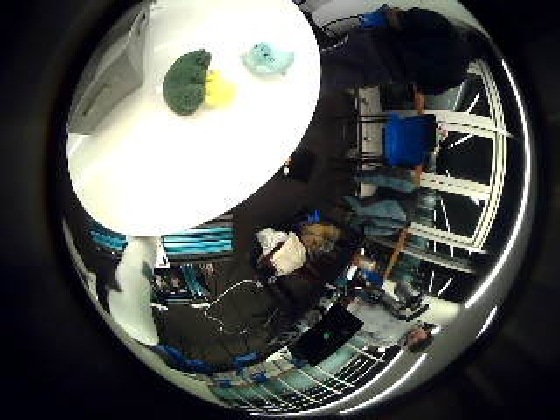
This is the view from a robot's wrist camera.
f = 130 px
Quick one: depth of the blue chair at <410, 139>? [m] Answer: 0.913
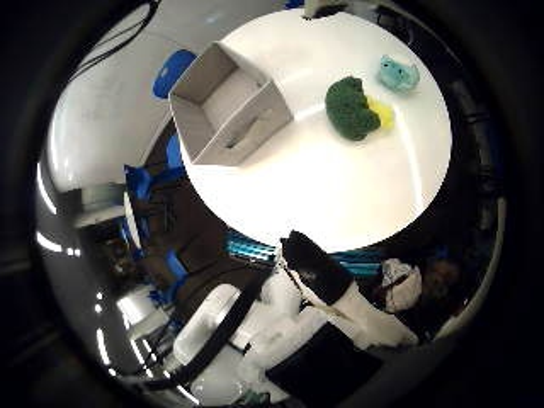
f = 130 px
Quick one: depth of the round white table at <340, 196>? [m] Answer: 0.287
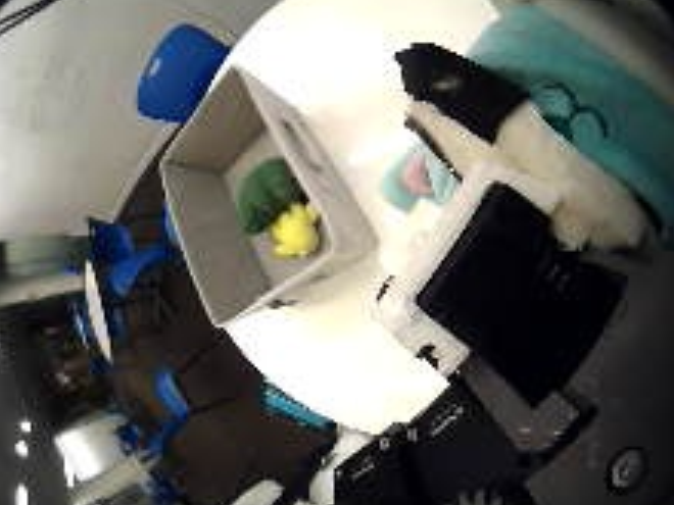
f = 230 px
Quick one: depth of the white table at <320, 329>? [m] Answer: 0.408
